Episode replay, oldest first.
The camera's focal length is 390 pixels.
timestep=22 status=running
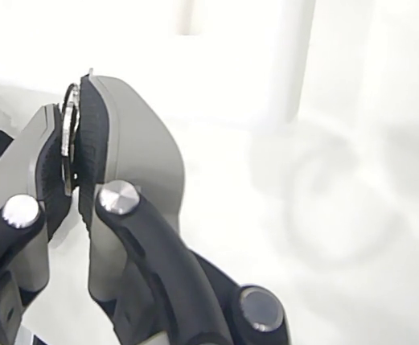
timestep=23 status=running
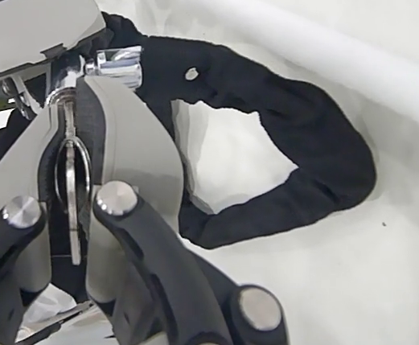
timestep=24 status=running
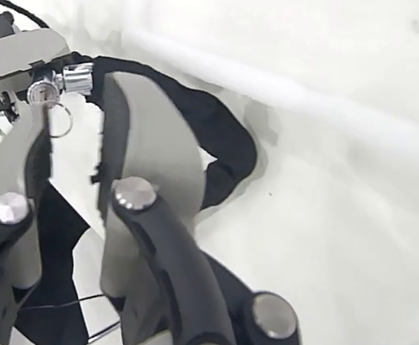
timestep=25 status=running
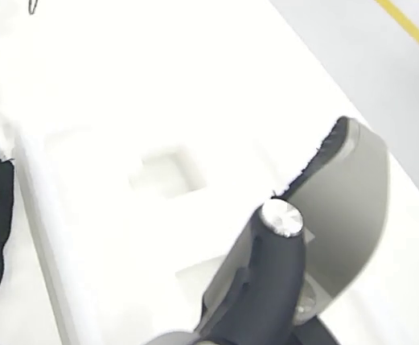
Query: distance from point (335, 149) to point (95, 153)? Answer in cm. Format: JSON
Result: {"answer_cm": 21.1}
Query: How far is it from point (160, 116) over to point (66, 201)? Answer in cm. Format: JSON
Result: {"answer_cm": 10.5}
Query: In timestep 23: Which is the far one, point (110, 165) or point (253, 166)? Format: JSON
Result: {"answer": "point (253, 166)"}
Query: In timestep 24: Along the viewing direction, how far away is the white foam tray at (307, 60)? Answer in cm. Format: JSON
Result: {"answer_cm": 20.8}
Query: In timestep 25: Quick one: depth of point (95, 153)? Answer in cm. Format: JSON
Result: {"answer_cm": 27.6}
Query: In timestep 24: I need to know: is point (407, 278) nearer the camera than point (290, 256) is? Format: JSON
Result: {"answer": true}
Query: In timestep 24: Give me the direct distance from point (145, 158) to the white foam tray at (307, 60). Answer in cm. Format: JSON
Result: {"answer_cm": 13.4}
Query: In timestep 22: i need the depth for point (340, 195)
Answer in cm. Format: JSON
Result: {"answer_cm": 24.6}
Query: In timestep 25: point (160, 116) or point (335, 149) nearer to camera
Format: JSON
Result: {"answer": "point (335, 149)"}
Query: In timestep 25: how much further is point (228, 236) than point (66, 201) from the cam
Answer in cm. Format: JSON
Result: {"answer_cm": 4.3}
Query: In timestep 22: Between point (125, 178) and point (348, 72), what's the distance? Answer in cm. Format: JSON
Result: {"answer_cm": 17.5}
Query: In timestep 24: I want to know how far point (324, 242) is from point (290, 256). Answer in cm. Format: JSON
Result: {"answer_cm": 2.9}
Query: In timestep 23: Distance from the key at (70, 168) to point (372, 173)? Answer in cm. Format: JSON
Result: {"answer_cm": 14.8}
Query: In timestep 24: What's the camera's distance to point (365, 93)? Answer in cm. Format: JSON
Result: {"answer_cm": 19.6}
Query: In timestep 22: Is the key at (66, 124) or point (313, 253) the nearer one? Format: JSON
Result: {"answer": "key at (66, 124)"}
